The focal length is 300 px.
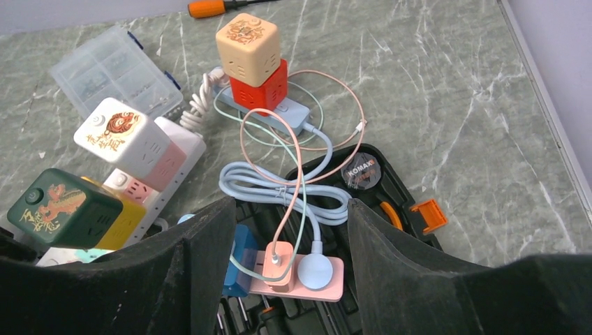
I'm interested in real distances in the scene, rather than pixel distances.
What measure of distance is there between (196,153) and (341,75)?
0.26 meters

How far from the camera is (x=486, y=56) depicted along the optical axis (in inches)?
19.13

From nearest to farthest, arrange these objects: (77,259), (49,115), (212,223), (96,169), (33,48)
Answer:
(212,223) < (77,259) < (96,169) < (49,115) < (33,48)

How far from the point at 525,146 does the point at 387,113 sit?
198 millimetres

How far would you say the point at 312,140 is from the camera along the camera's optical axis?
457 millimetres

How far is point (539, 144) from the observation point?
42.7cm

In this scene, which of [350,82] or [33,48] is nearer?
[350,82]

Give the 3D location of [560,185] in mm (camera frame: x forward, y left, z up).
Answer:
(405, -351, -27)

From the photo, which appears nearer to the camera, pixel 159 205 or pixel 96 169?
pixel 159 205

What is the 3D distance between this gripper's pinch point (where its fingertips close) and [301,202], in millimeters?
221

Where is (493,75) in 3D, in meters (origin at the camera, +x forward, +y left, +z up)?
(0.472, -0.303, 0.142)

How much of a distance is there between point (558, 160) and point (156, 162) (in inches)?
20.70

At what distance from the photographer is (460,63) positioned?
48.5cm

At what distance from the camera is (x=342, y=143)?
450 mm

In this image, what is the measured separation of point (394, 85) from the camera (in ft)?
1.57

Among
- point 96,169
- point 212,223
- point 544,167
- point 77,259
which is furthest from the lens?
point 96,169

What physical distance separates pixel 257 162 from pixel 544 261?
42.7 centimetres

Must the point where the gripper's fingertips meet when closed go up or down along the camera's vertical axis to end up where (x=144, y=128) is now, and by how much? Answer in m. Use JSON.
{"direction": "up", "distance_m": 0.056}

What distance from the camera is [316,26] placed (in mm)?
534

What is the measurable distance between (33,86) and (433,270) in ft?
2.33

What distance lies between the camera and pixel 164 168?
359mm

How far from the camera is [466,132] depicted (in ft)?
1.45

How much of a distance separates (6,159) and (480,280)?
0.67m

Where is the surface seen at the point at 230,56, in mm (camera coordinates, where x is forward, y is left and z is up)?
(353, 83, 128)

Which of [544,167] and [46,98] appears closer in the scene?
[544,167]

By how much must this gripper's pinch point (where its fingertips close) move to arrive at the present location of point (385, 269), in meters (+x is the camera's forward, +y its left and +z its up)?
(-0.072, -0.027, -0.008)

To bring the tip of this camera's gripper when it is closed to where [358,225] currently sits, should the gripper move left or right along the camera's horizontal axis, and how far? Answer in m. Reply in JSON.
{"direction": "right", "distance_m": 0.027}
